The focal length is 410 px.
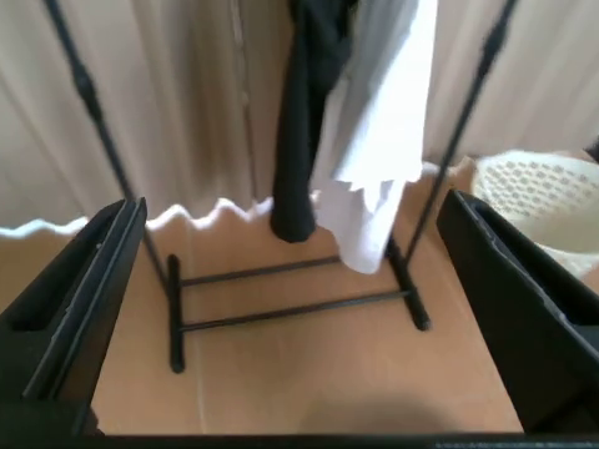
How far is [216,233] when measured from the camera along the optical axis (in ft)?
4.70

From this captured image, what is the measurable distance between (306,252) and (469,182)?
0.65 m

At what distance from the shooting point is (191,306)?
1.26 metres

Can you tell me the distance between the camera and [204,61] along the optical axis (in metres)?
1.02

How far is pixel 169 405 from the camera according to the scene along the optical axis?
42.78 inches

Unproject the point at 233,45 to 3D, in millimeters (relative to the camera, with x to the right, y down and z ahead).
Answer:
(-167, -454, 1008)

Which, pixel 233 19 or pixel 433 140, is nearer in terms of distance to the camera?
pixel 233 19

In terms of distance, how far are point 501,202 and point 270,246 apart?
2.517ft

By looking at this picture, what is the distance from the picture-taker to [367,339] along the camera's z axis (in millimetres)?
1205

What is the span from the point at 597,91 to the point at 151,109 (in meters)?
1.36

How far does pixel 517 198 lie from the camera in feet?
4.43

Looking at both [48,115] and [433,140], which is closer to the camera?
[48,115]

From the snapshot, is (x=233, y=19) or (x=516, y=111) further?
(x=516, y=111)

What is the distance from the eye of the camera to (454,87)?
1238 millimetres

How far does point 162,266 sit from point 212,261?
0.557 ft

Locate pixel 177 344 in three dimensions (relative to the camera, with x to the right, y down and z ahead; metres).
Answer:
(-0.359, 0.355, 1.156)

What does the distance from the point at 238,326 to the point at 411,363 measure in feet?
1.67

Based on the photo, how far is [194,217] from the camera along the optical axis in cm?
147.7

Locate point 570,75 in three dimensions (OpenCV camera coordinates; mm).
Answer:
(797, -441, 1264)

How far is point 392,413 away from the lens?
1082 mm

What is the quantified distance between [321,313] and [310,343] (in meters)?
0.10
